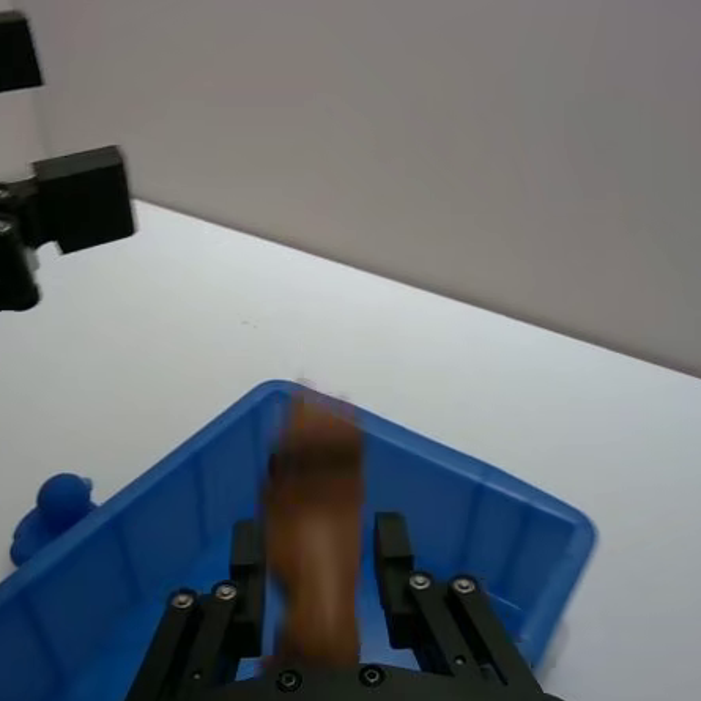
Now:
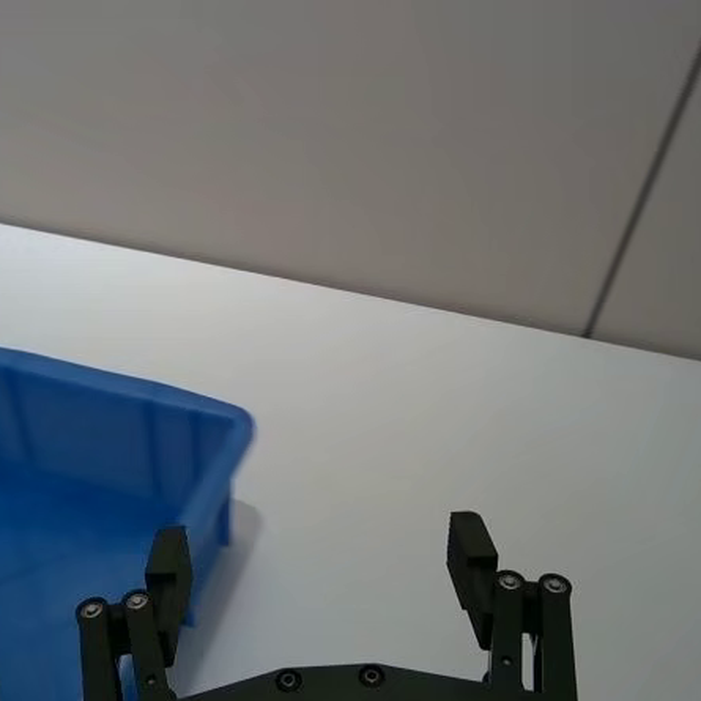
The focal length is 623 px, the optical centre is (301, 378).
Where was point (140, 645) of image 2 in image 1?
on the gripper
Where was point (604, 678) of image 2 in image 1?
out of view
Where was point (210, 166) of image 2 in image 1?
[532, 218]
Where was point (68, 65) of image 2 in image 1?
[404, 112]
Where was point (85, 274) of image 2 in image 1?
[386, 314]
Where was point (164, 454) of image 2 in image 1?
[481, 537]
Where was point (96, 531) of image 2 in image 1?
hidden
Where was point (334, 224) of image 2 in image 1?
[667, 293]
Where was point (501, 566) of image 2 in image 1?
out of view
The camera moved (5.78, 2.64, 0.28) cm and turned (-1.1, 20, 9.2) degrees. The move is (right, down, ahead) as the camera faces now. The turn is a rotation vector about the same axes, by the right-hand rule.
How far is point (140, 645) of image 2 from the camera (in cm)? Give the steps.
Match in image 1: it moves with the camera, so can't triangulate
Depth ≈ 13.6 cm
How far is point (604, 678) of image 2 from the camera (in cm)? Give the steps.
Match in image 1: out of view, so can't triangulate
Depth ≈ 27.2 cm
